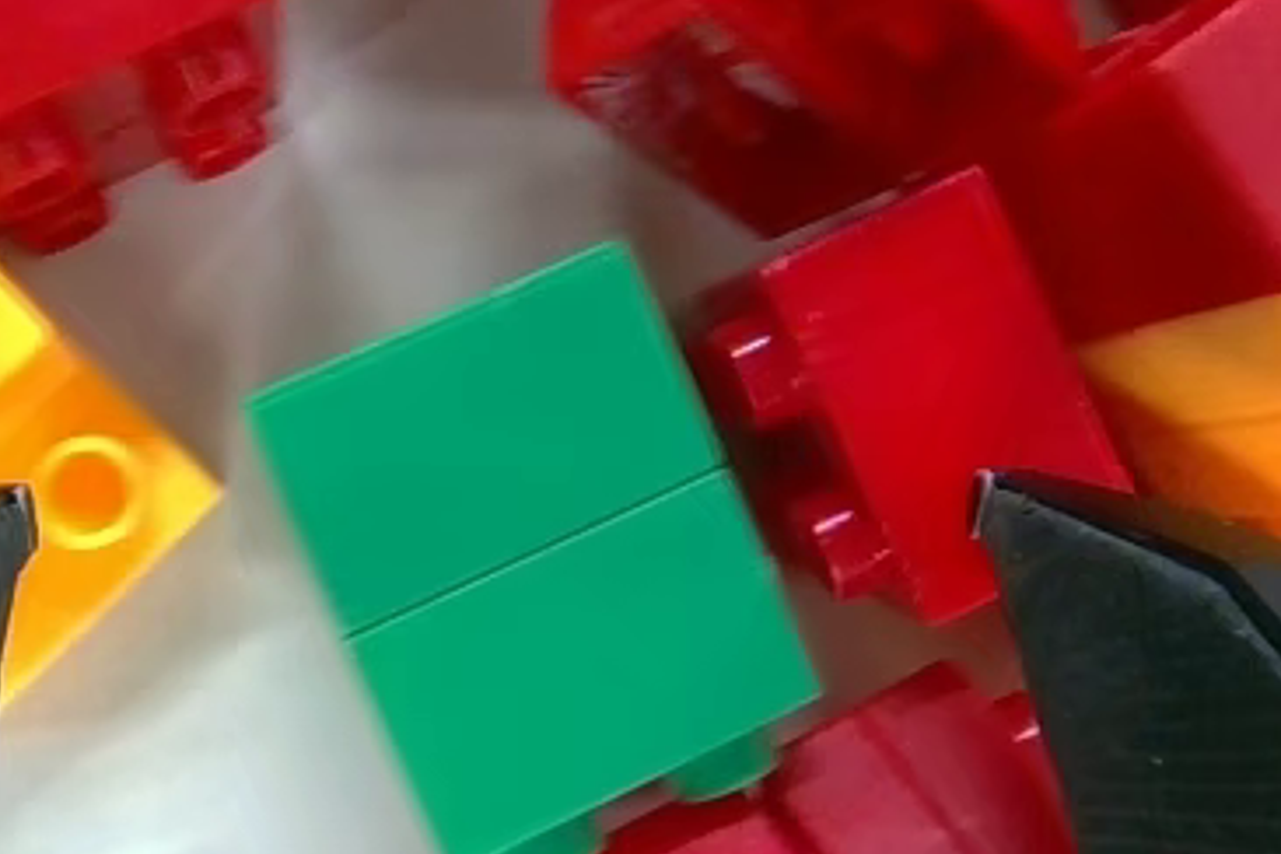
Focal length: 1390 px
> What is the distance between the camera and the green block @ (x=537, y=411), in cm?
approximately 10.3 cm
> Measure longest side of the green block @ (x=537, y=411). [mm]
approximately 31 mm
